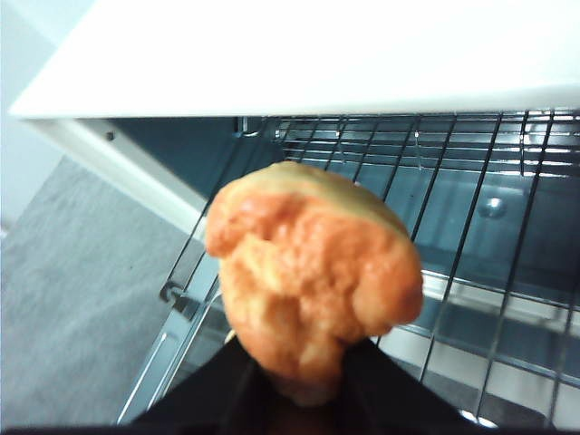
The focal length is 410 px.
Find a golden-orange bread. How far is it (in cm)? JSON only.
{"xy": [321, 265], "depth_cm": 8.0}
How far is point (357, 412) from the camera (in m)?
0.076
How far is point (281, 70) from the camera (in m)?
0.113
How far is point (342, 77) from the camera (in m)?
0.098
